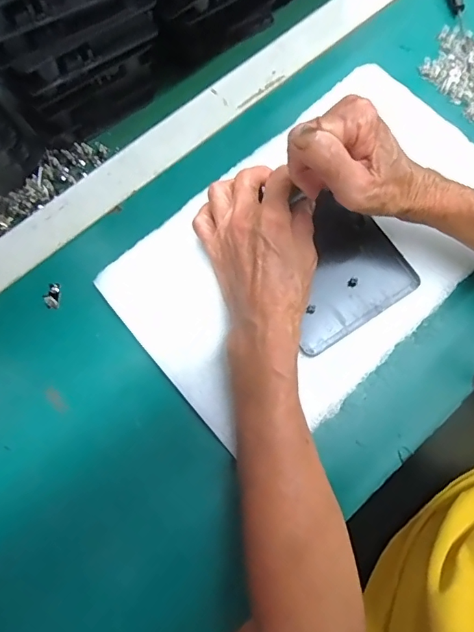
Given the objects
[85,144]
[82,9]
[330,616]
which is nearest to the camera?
[330,616]

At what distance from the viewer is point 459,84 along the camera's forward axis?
407 mm

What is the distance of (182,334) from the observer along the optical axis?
0.341m

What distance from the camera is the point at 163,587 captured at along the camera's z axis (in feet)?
1.048

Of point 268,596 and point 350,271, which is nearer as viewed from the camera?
point 268,596

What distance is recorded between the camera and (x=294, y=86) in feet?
1.334

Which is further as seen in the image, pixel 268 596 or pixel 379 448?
pixel 379 448

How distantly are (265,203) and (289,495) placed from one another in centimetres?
18.9

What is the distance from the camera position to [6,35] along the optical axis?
27.7 centimetres

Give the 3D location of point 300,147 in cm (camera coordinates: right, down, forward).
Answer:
(3.7, -9.9, 26.3)

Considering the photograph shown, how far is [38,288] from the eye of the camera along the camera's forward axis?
1.175 feet

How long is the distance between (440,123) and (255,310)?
256 millimetres

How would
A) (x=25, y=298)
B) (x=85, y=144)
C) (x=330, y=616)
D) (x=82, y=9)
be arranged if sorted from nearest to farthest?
(x=330, y=616), (x=82, y=9), (x=25, y=298), (x=85, y=144)

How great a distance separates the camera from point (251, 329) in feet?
0.986

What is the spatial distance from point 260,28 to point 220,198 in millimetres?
229

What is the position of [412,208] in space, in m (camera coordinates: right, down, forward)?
(0.120, -0.074, 0.308)

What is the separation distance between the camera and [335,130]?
27.5cm

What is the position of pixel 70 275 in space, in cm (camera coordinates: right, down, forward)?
(-13.4, -3.3, 36.1)

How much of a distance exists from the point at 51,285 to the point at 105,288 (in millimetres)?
46

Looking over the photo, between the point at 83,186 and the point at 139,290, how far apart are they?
112 millimetres

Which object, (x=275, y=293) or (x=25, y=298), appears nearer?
(x=275, y=293)

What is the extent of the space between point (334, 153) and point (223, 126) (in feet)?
0.561

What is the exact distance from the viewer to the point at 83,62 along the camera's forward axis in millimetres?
320
